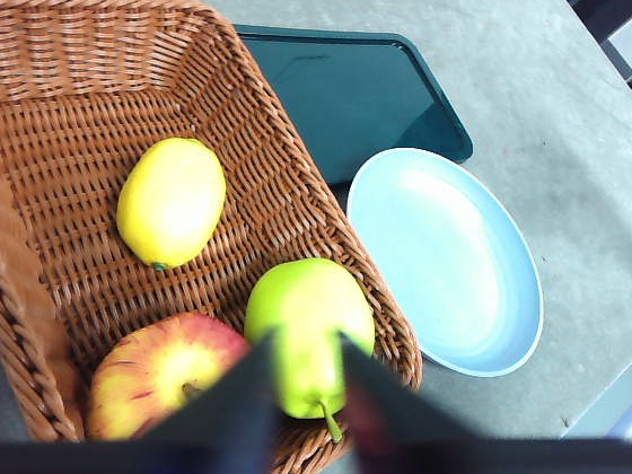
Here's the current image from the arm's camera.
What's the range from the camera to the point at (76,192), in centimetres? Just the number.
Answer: 29.8
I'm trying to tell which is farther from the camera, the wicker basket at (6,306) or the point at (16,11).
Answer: point at (16,11)
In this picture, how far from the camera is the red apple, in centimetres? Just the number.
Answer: 21.0
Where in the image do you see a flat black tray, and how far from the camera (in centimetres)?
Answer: (356,90), 48.4 centimeters
